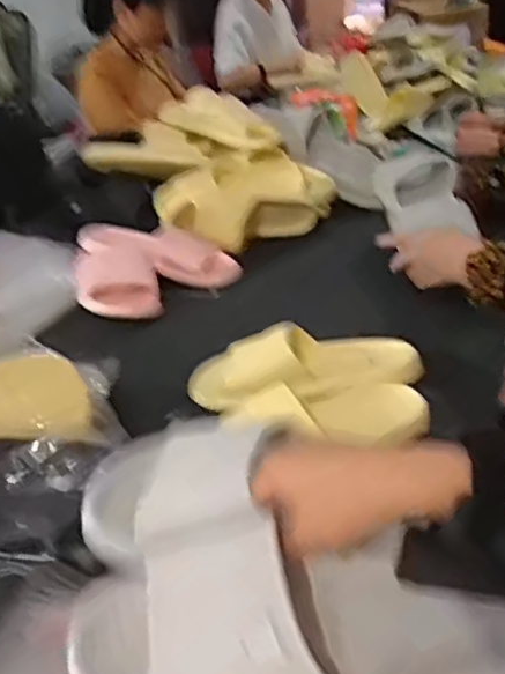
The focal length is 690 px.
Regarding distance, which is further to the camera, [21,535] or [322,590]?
[21,535]

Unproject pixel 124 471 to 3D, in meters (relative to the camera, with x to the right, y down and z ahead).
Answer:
(-0.086, 0.091, 0.468)

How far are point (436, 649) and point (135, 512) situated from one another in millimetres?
201

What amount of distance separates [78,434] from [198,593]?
31.7 cm

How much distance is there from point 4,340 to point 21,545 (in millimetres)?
278

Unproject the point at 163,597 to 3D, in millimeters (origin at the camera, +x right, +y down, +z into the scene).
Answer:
(-48, 141, 370)

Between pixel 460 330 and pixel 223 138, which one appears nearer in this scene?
pixel 460 330

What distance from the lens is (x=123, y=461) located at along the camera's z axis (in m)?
0.47

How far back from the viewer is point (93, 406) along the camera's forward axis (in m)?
0.68

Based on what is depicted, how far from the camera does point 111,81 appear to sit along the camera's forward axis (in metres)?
2.00

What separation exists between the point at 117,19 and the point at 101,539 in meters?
1.86

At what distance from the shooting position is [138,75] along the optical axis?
2.02 meters

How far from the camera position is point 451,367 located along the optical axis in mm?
1060

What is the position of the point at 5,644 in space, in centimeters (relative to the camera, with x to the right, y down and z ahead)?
(-15.2, 19.1, 43.1)

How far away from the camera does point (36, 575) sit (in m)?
0.46

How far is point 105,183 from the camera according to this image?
4.528ft

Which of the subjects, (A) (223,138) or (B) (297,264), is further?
(A) (223,138)

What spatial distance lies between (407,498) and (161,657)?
0.15 meters

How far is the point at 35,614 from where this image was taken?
17.45 inches

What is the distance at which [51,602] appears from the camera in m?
0.45

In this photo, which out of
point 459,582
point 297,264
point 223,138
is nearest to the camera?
point 459,582

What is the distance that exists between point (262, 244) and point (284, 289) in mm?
90

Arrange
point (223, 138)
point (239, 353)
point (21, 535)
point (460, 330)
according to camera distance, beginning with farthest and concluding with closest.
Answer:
point (223, 138)
point (460, 330)
point (239, 353)
point (21, 535)
